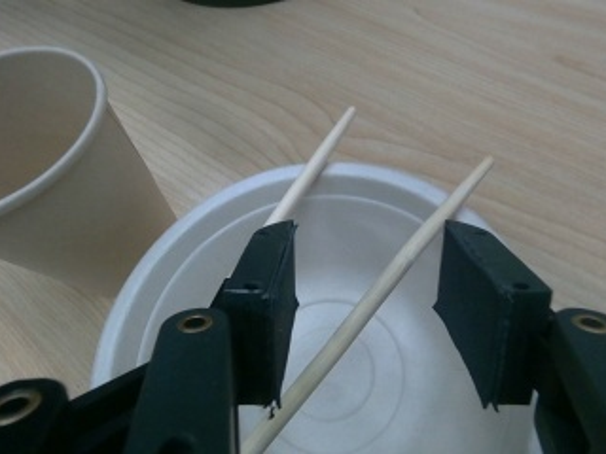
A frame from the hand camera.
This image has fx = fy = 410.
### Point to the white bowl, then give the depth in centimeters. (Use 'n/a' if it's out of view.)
(351, 377), 15.7cm

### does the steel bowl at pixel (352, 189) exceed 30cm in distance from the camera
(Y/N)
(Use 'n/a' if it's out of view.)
n/a

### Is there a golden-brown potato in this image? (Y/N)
N.

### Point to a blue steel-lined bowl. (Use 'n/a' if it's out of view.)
n/a

